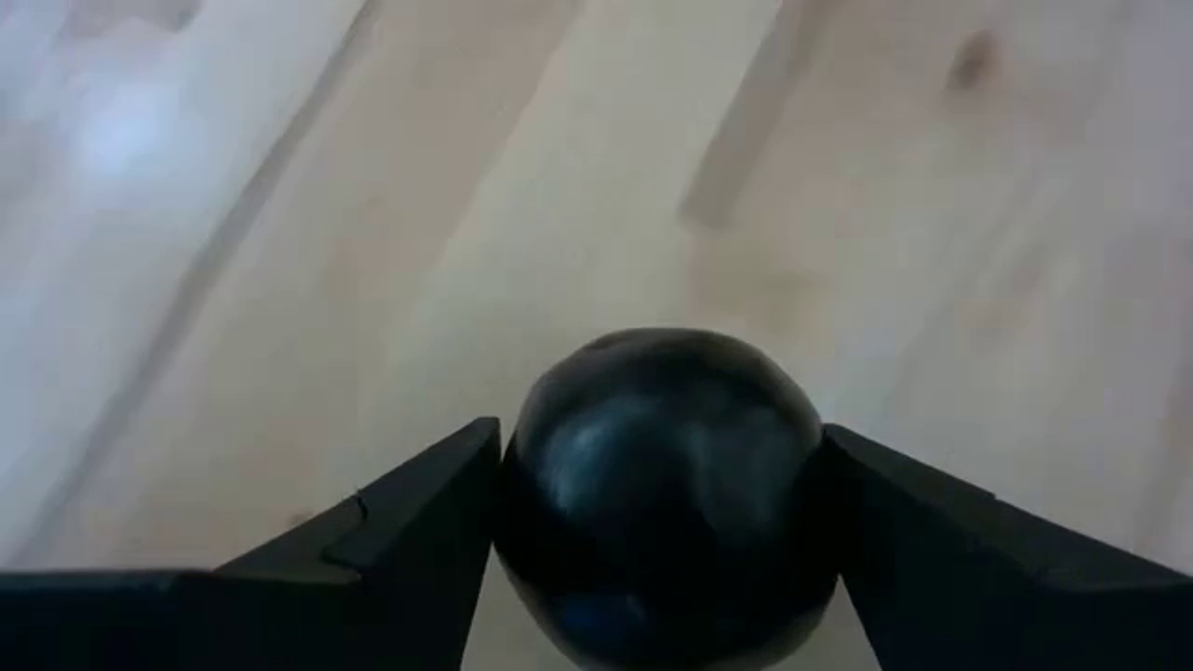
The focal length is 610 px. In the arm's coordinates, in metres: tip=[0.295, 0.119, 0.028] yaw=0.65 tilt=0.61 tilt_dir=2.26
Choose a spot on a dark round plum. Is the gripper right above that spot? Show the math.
Dark round plum: pixel (662, 494)
Spot straight below the gripper: (657, 446)
Gap right in the picture ≈ -0.001 m
Gap up in the picture ≈ -0.009 m
Picture right, in the arm's axes = (cos(yaw), sin(yaw)) = (cos(0.65), sin(0.65)) = (0.796, 0.605)
Picture up, in the arm's axes = (-sin(yaw), cos(yaw)) = (-0.605, 0.796)
Move = gap right × picture right + gap up × picture up = -0.001 × (0.796, 0.605) + (-0.009) × (-0.605, 0.796) = (0.005, -0.008) m
Goal = tip + move = (0.295, 0.119) + (0.005, -0.008) = (0.300, 0.111) m
Distance to move = √(0.005² + (-0.008)²) = 0.009 m
Lined up (within 0.02 m)? 0.009 < 0.02, so yes
